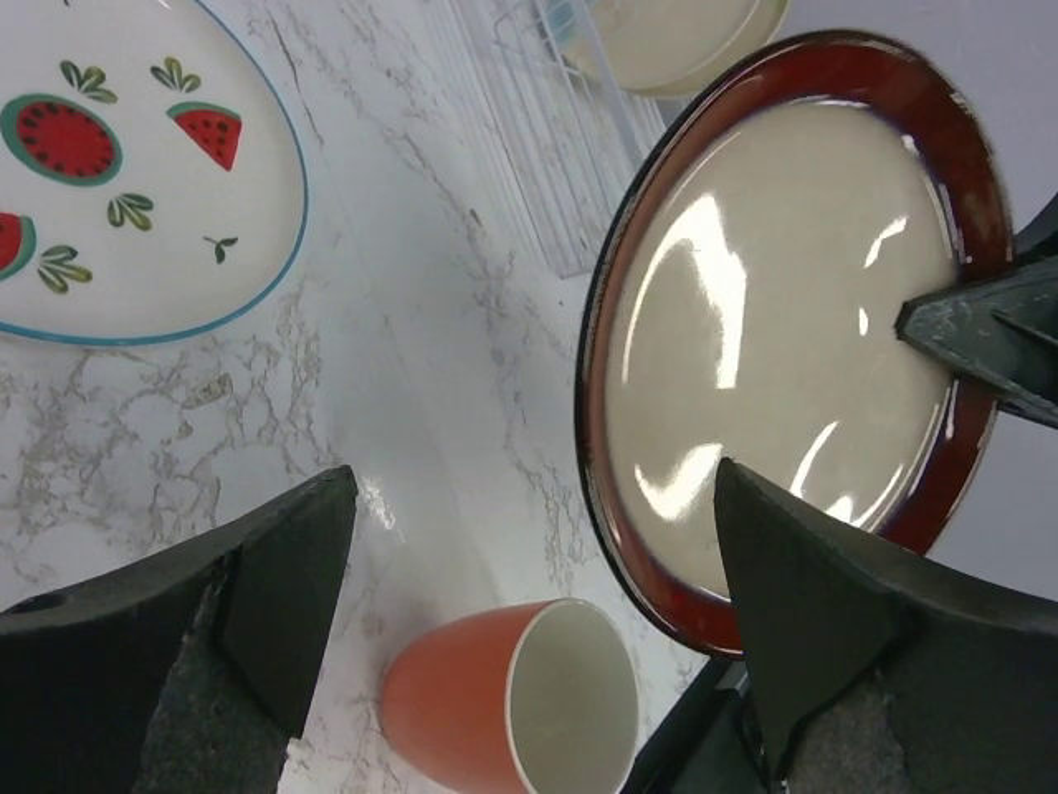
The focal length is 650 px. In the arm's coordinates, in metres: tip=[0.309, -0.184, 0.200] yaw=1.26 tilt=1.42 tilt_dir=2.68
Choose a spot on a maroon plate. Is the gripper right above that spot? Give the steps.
Maroon plate: at (868, 70)
Going straight down, the gripper lands at: (217, 594)
Error right in the picture ≈ 0.062 m
Error up in the picture ≈ 0.125 m
Picture right, in the arm's axes = (cos(yaw), sin(yaw)) = (cos(1.26), sin(1.26)) = (0.306, 0.952)
Picture up, in the arm's axes = (-sin(yaw), cos(yaw)) = (-0.952, 0.306)
Move = error right * picture right + error up * picture up = 0.062 * (0.306, 0.952) + 0.125 * (-0.952, 0.306) = (-0.100, 0.097) m
Target = tip + move = (0.309, -0.184) + (-0.100, 0.097) = (0.209, -0.087) m
Distance to move = sqrt((-0.100)^2 + 0.097^2) = 0.139 m
Lined up (within 0.02 m)? 0.139 >= 0.02, so no
